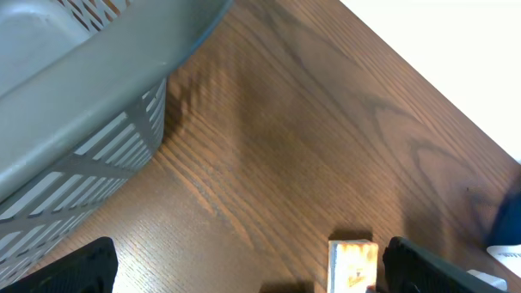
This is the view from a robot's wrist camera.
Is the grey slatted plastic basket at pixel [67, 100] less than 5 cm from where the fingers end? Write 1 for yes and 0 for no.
0
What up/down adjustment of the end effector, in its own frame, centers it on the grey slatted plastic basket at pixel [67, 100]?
up by 5.1 cm
